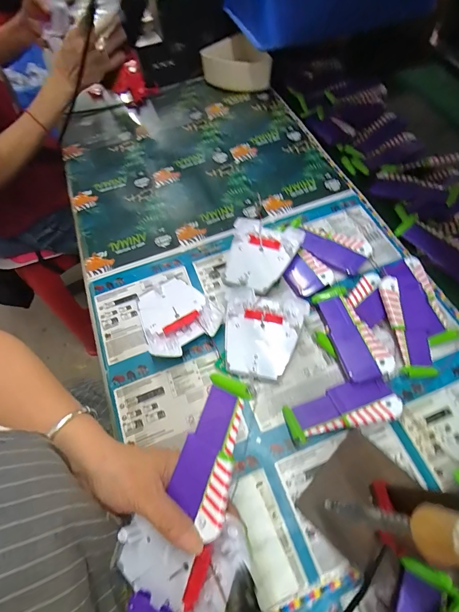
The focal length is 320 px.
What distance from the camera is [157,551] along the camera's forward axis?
0.873 ft

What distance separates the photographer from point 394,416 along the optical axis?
335 mm

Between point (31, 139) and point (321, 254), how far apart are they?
1.846 ft

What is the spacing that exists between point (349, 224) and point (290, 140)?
214 mm

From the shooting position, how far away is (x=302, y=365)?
38.7 cm

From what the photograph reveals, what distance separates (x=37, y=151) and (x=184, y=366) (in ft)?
2.00

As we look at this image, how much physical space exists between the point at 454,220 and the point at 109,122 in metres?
0.64

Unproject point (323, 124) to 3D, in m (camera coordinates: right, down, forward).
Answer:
(0.176, -0.341, 0.596)

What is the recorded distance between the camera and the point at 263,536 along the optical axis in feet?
1.00

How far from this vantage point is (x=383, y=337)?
396mm

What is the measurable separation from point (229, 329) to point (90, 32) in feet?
1.60

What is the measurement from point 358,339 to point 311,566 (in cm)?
22.9

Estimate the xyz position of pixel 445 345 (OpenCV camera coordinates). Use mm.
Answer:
(261, 48, 385)

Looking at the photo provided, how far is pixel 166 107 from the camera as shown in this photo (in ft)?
2.14

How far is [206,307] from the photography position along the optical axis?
1.345 feet

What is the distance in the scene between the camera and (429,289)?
412 millimetres

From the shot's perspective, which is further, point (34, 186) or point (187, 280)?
point (34, 186)

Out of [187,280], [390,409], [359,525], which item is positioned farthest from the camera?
[187,280]

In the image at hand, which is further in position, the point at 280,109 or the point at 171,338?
the point at 280,109

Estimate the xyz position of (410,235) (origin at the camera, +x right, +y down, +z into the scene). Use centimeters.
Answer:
(26.6, -10.4, 46.7)

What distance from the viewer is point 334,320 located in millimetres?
389

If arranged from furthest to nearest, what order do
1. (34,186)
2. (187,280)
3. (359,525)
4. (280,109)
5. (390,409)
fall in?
(34,186)
(280,109)
(187,280)
(390,409)
(359,525)
